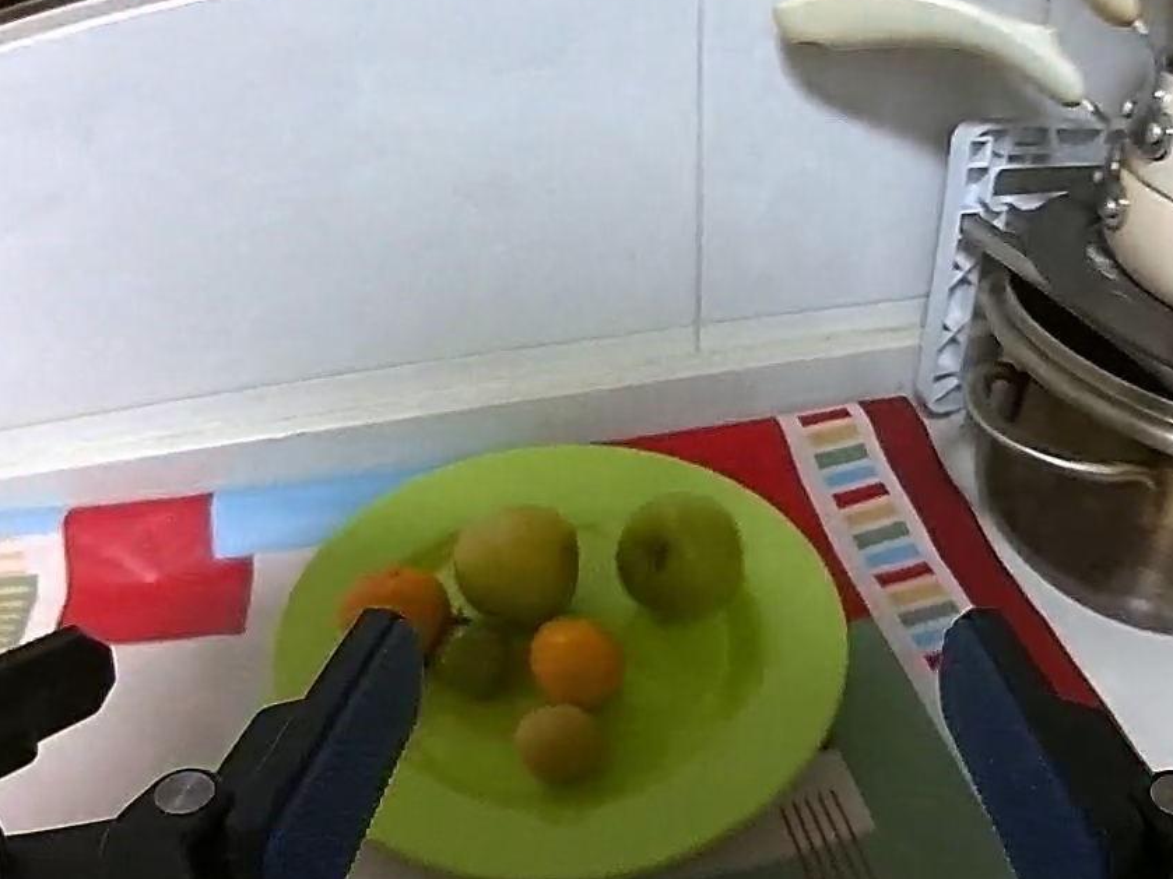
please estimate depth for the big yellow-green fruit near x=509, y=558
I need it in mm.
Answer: Roughly 310 mm.
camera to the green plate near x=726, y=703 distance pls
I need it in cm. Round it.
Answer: The camera is 30 cm from the green plate near x=726, y=703.
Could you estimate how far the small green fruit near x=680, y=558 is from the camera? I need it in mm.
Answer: Roughly 311 mm from the viewpoint.
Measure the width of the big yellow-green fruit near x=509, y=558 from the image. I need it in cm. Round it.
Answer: 5 cm wide.
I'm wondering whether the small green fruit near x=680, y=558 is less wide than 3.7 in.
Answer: Yep
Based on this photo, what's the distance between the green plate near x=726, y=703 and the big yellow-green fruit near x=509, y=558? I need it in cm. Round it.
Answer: Estimated: 10 cm.
